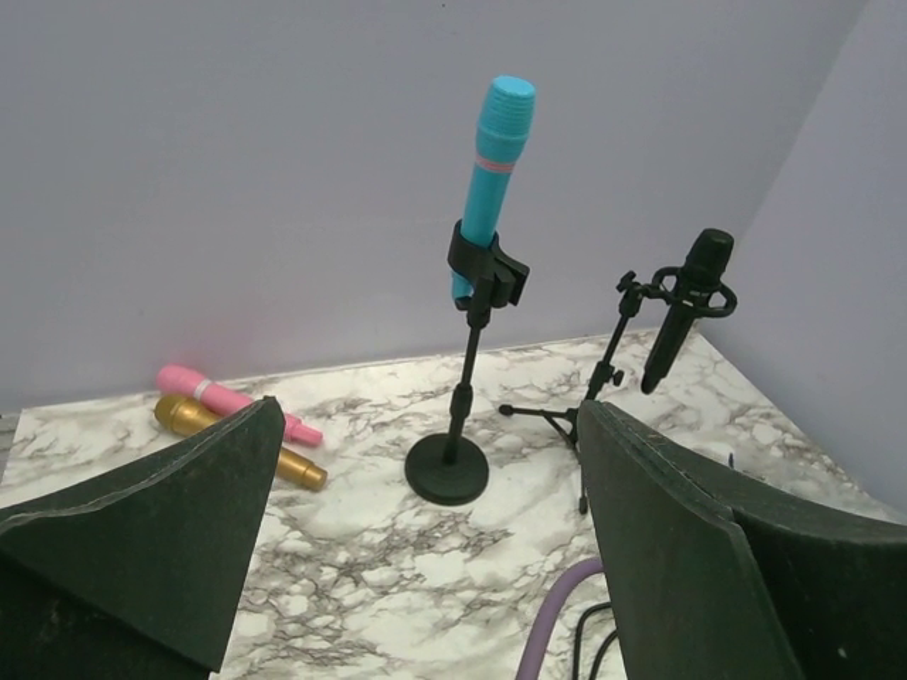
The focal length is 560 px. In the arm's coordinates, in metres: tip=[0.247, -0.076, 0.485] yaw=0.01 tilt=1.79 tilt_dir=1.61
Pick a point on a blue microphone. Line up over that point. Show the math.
Blue microphone: at (505, 119)
Where the gripper would land: below the picture
Gap right in the picture: about 0.049 m
Gap up in the picture: about 0.359 m
Picture right, in the arm's axes = (cos(yaw), sin(yaw)) = (cos(0.01), sin(0.01)) = (1.000, 0.010)
Picture up, in the arm's axes = (-sin(yaw), cos(yaw)) = (-0.010, 1.000)
Move = gap right * picture right + gap up * picture up = 0.049 * (1.000, 0.010) + 0.359 * (-0.010, 1.000) = (0.045, 0.359) m
Goal = tip + move = (0.247, -0.076) + (0.045, 0.359) = (0.292, 0.283) m
Length of the move = sqrt(0.045^2 + 0.359^2) = 0.362 m
Already lined up (within 0.02 m)? 0.362 >= 0.02, so no
